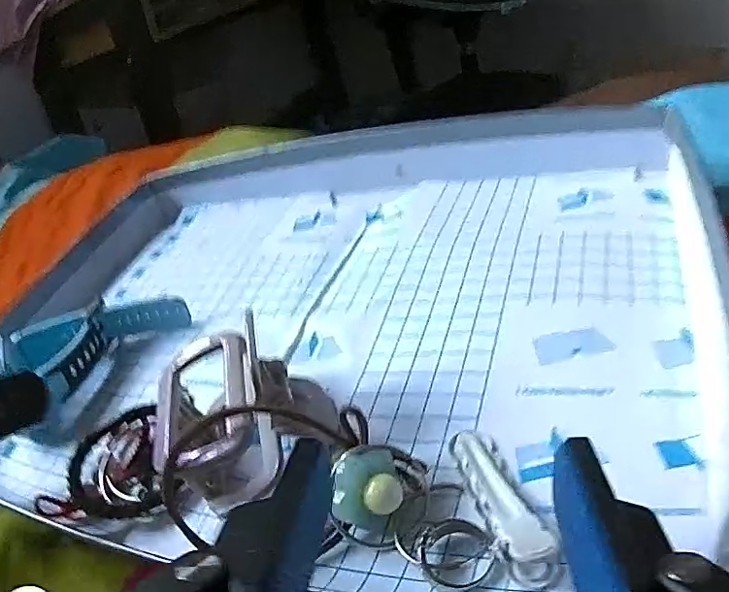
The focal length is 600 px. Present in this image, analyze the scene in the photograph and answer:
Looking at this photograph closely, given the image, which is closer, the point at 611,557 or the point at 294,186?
the point at 611,557

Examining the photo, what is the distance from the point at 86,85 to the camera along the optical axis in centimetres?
107.9

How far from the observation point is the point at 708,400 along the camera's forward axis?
6.17 inches

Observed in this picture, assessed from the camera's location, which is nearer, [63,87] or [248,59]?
[63,87]

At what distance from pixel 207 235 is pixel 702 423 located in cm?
29.5

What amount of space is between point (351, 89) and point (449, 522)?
85.01 inches

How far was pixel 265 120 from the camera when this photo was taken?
1890 mm

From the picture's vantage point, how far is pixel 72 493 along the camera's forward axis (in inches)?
7.68

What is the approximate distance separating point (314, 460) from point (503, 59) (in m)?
1.984

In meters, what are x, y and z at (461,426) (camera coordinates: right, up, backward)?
(0.030, -0.042, -0.185)

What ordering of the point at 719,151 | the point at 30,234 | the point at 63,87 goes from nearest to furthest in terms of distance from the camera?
the point at 719,151 → the point at 30,234 → the point at 63,87

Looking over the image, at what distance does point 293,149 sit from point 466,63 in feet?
4.463

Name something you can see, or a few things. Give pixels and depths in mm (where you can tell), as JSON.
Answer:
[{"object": "green bead ring", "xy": [373, 491]}, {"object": "gridded tray", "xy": [707, 268], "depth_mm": 177}]

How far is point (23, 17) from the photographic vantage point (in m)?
0.946

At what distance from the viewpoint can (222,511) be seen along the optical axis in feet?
0.566

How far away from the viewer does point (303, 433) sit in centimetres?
17.5

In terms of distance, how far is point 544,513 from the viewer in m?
0.151

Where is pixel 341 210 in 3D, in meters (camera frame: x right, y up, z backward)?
(-0.013, 0.048, -0.334)
